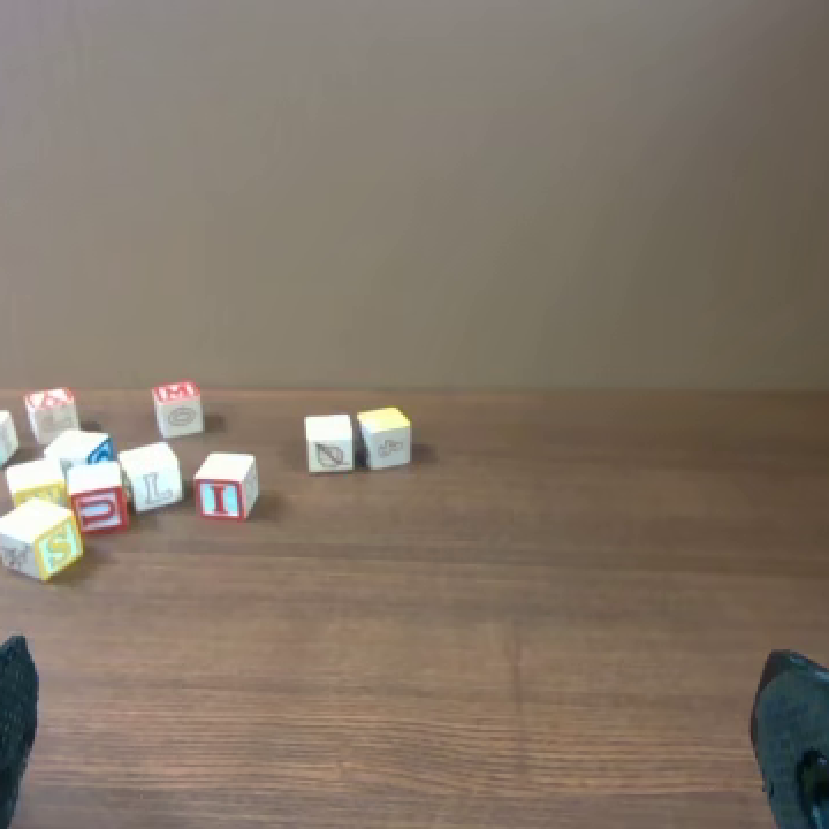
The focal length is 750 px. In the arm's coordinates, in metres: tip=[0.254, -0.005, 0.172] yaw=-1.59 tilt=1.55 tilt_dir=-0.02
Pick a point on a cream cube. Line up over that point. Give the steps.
Cream cube: pixel (150, 461)
Spot straight below the gripper: below the image
Gap right in the image ≈ -0.152 m
Gap up in the image ≈ 0.330 m
Image right, in the arm's axes = (cos(yaw), sin(yaw)) = (cos(-1.59), sin(-1.59)) = (-0.019, -1.000)
Image up, in the arm's axes = (-sin(yaw), cos(yaw)) = (1.000, -0.019)
Move = gap right × image right + gap up × image up = -0.152 × (-0.019, -1.000) + 0.330 × (1.000, -0.019) = (0.333, 0.146) m
Target = tip + move = (0.254, -0.005) + (0.333, 0.146) = (0.587, 0.141) m
Distance to move = √(0.333² + 0.146²) = 0.364 m
Lined up to begin with (within 0.02 m)? 0.364 ≥ 0.02, so no
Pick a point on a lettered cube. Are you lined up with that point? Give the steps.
Lettered cube: pixel (37, 533)
Spot straight below the gripper: below the image
Gap right in the image ≈ -0.189 m
Gap up in the image ≈ 0.254 m
Image right, in the arm's axes = (cos(yaw), sin(yaw)) = (cos(-1.59), sin(-1.59)) = (-0.019, -1.000)
Image up, in the arm's axes = (-sin(yaw), cos(yaw)) = (1.000, -0.019)
Move = gap right × image right + gap up × image up = -0.189 × (-0.019, -1.000) + 0.254 × (1.000, -0.019) = (0.258, 0.184) m
Target = tip + move = (0.254, -0.005) + (0.258, 0.184) = (0.512, 0.179) m
Distance to move = √(0.258² + 0.184²) = 0.317 m
Lined up (within 0.02 m)? 0.317 ≥ 0.02, so no
